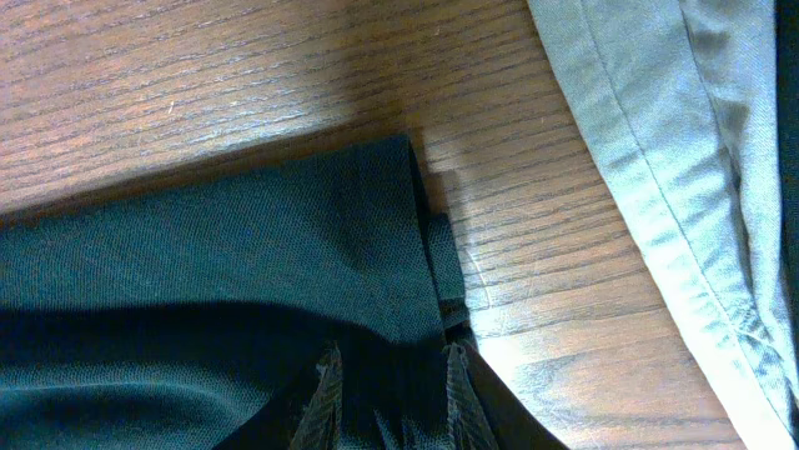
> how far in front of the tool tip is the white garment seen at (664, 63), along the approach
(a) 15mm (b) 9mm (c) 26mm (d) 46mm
d
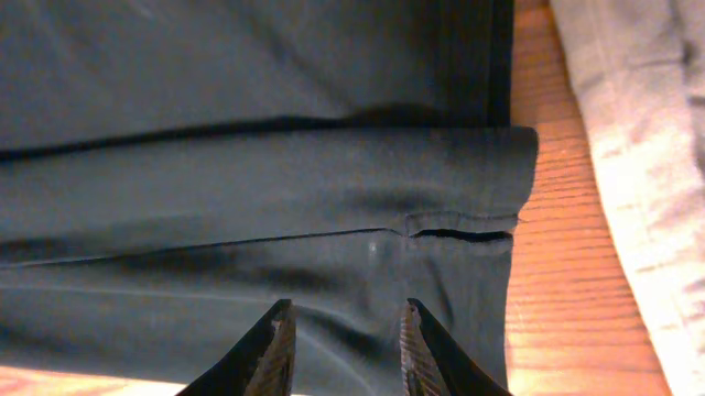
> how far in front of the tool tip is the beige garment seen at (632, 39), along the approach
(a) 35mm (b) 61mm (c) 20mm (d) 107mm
b
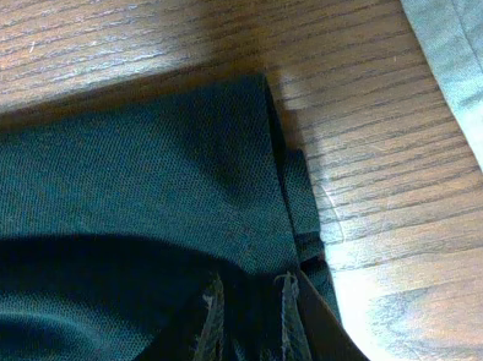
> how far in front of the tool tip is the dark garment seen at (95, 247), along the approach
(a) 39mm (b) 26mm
a
